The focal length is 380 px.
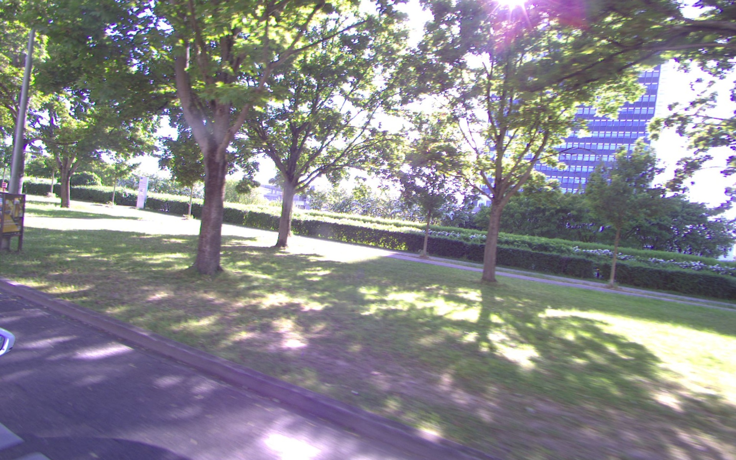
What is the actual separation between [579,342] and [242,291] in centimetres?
625

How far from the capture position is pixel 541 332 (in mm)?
7091

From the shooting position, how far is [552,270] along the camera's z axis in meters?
24.9

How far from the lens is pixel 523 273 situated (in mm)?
21268

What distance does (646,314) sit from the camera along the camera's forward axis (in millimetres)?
11800

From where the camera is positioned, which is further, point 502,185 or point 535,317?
point 502,185

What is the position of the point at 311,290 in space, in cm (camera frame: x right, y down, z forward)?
(-130, 110, 852)

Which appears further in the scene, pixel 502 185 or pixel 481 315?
pixel 502 185

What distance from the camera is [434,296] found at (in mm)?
10112

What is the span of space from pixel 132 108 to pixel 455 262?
59.3 feet

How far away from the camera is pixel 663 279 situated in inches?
885

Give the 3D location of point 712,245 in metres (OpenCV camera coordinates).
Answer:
(29.59, 0.39, 32.62)

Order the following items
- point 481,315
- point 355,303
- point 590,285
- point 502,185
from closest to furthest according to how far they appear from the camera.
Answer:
point 355,303 → point 481,315 → point 502,185 → point 590,285

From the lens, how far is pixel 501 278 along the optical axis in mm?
17876

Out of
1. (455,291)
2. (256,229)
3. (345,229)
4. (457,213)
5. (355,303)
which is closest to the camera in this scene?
(355,303)

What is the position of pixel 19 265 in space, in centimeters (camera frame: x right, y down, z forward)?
(-653, 46, 706)

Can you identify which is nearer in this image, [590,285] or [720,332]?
[720,332]

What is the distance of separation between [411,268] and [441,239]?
9922 millimetres

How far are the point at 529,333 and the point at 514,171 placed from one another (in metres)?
8.59

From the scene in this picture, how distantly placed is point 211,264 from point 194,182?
43.5 ft

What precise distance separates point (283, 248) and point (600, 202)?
15.8 m

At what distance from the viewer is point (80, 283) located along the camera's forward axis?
651 centimetres

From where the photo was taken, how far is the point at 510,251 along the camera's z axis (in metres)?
24.9
